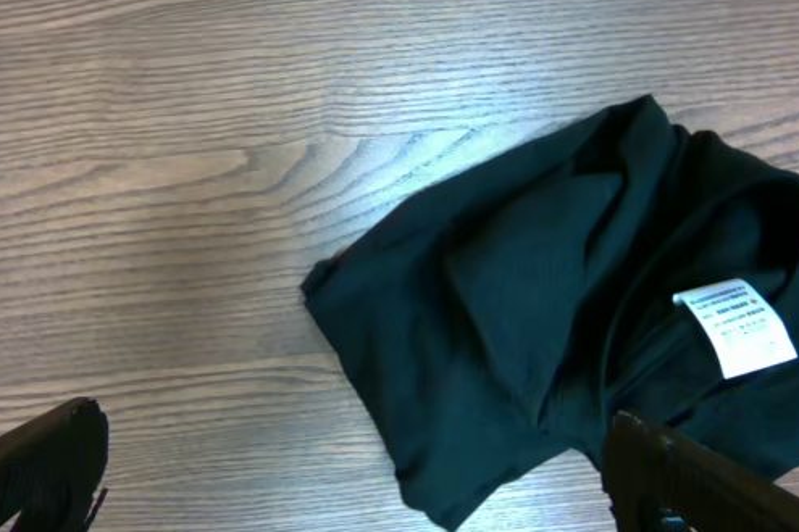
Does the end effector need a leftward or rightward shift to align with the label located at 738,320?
Right, as far as I can tell.
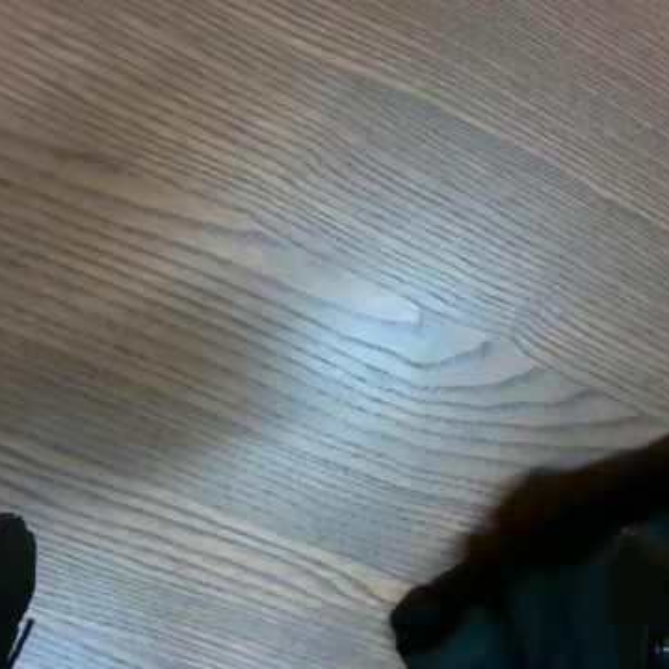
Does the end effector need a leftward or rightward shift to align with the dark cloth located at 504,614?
Right, as far as I can tell.
